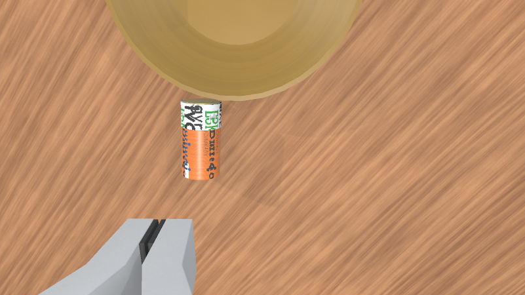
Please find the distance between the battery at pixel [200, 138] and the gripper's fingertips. about 100 millimeters
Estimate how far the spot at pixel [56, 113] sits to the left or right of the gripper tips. left 111 millimeters
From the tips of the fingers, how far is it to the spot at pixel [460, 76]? about 207 millimeters
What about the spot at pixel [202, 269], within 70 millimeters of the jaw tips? no
